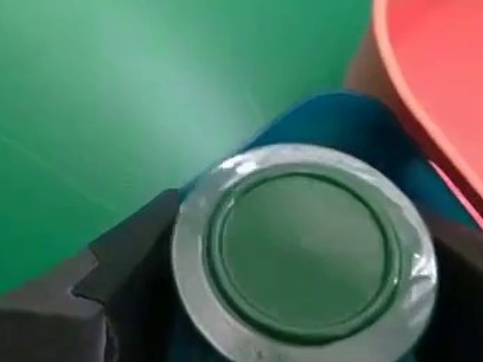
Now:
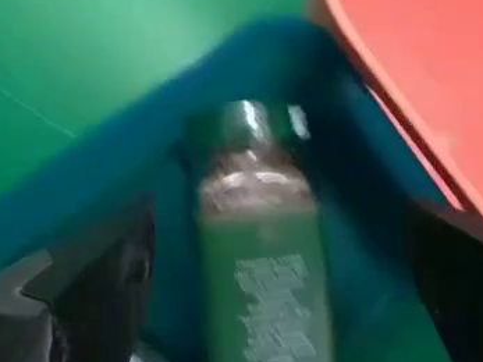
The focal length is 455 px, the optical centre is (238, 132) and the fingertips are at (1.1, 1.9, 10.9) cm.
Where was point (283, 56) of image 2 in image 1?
[340, 127]
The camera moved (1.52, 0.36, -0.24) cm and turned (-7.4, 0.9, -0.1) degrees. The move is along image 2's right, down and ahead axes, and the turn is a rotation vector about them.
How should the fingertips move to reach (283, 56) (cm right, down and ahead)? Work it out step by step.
In image 1: (340, 127)
Lens distortion: small
With the camera's turn undone = (340, 127) rotated by (7.4, -0.9, 0.1) degrees = (334, 68)
Parallax in x = 334 - 283 = 51 px
Pixels from centre = 334 - 238 = 96 px
Depth = (focal length · move right - pixels from centre · move ahead) / parallax = (455 · 1.52 - 96 · (-0.24)) / 51 = (691.6 - (-23.04)) / 51 = 714.64 / 51 = 14.0 cm
Right of the camera = (x - centre x) · depth / focal length = (283 - 238) · 14.0 / 455 = 1.4 cm
Down from the camera = (y - centre y) · depth / focal length = (56 - 132) · 14.0 / 455 = -2.3 cm
Offset = (right, down, depth) - fingertips = (1.4, -2.3, 14.0) - (1.1, 1.9, 10.9) = (0.3, -4.2, 3.1) cm
Would closing now pinch that exact spot? no
